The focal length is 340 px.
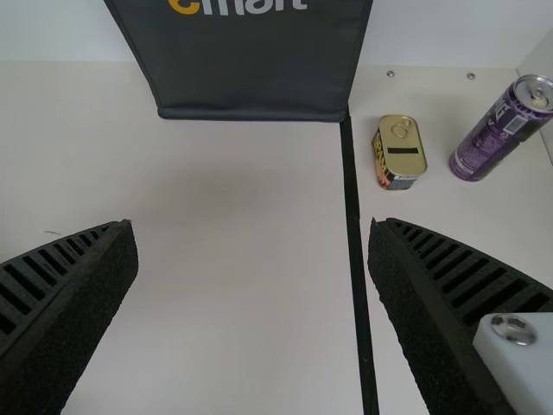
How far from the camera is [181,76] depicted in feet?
1.52

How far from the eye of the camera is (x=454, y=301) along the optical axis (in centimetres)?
7.6

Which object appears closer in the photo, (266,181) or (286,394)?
(286,394)

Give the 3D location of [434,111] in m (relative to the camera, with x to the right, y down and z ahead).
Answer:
(0.258, -0.158, 0.554)

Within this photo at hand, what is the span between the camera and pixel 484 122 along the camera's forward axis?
16.59 inches

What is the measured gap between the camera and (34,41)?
556 millimetres

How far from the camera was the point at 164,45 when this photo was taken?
1.370 ft

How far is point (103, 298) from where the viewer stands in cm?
9.1

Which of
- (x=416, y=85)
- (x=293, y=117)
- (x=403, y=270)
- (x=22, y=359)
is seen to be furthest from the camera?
(x=416, y=85)

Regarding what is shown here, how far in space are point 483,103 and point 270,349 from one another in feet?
1.70

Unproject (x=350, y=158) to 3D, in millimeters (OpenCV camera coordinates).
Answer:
(110, -73, 512)

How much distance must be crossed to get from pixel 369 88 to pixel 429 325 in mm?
561

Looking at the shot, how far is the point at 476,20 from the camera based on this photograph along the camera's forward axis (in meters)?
0.52

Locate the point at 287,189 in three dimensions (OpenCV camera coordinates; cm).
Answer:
(1.4, -2.5, 48.8)

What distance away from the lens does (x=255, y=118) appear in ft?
1.74

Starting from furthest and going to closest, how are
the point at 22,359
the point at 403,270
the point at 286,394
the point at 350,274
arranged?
the point at 350,274 > the point at 286,394 > the point at 403,270 > the point at 22,359

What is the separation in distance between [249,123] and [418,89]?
0.29 metres

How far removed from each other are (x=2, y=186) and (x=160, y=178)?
0.749 feet

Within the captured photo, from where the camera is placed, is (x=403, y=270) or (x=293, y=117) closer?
(x=403, y=270)

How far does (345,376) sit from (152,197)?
1.123 ft

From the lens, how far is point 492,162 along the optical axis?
0.45 metres

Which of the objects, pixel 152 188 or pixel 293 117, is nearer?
pixel 152 188

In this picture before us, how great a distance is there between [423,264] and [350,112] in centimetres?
49.8
